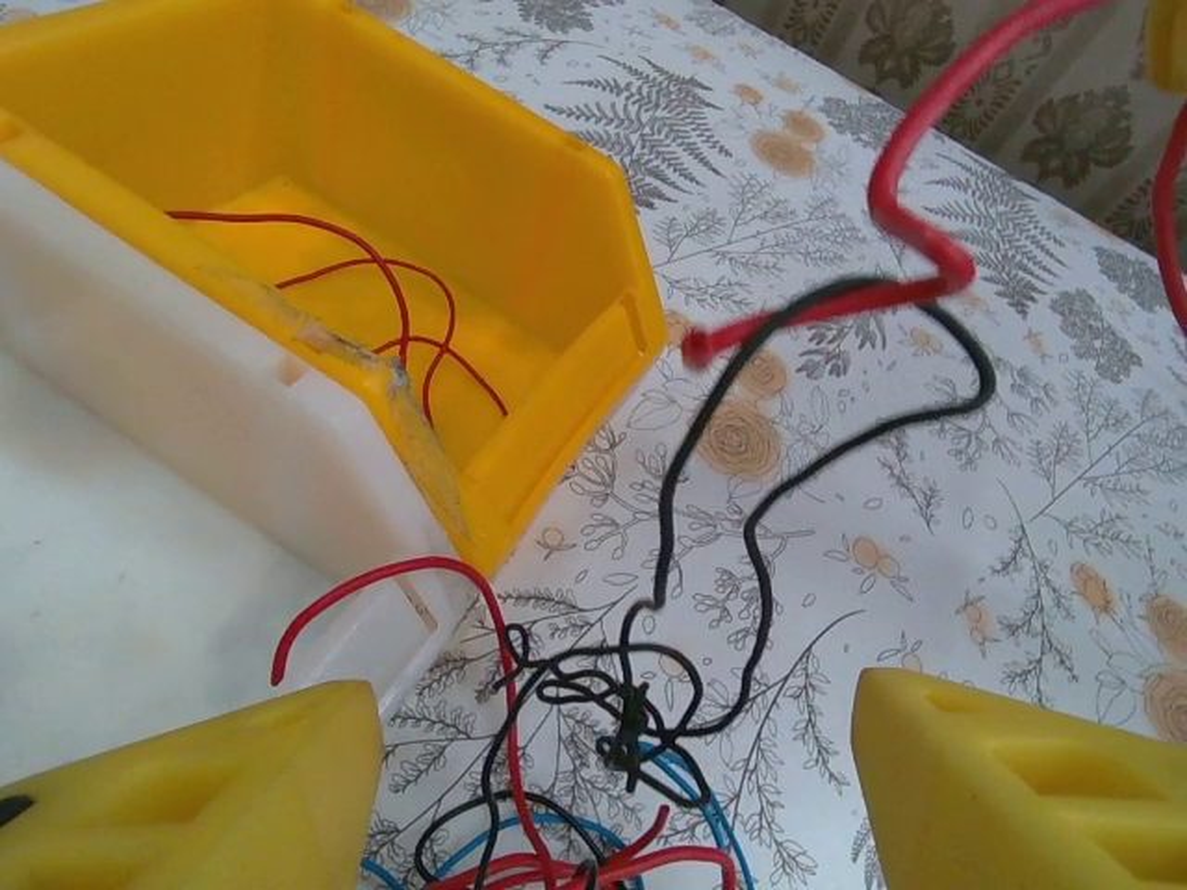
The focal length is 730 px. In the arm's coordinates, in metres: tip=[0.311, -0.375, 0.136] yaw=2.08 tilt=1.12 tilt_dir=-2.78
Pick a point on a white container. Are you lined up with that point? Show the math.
White container: pixel (266, 436)
Spot straight below the gripper: (486, 843)
Gap right in the image ≈ -0.066 m
Gap up in the image ≈ 0.071 m
Image right, in the arm's axes = (cos(yaw), sin(yaw)) = (cos(2.08), sin(2.08)) = (-0.487, 0.873)
Image up, in the arm's axes = (-sin(yaw), cos(yaw)) = (-0.873, -0.487)
Move = gap right · image right + gap up · image up = -0.066 · (-0.487, 0.873) + 0.071 · (-0.873, -0.487) = (-0.030, -0.092) m
New position = tip + move = (0.311, -0.375) + (-0.030, -0.092) = (0.281, -0.467) m
Distance to move = √((-0.030)² + (-0.092)²) = 0.097 m
Lined up (within 0.02 m)? 0.097 ≥ 0.02, so no
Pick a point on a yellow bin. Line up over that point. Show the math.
Yellow bin: pixel (145, 110)
Spot straight below the gripper: (486, 843)
Gap right in the image ≈ -0.130 m
Gap up in the image ≈ 0.184 m
Image right, in the arm's axes = (cos(yaw), sin(yaw)) = (cos(2.08), sin(2.08)) = (-0.487, 0.873)
Image up, in the arm's axes = (-sin(yaw), cos(yaw)) = (-0.873, -0.487)
Move = gap right · image right + gap up · image up = -0.130 · (-0.487, 0.873) + 0.184 · (-0.873, -0.487) = (-0.097, -0.203) m
New position = tip + move = (0.311, -0.375) + (-0.097, -0.203) = (0.214, -0.578) m
Distance to move = √((-0.097)² + (-0.203)²) = 0.225 m
Already lined up (within 0.02 m)? 0.225 ≥ 0.02, so no
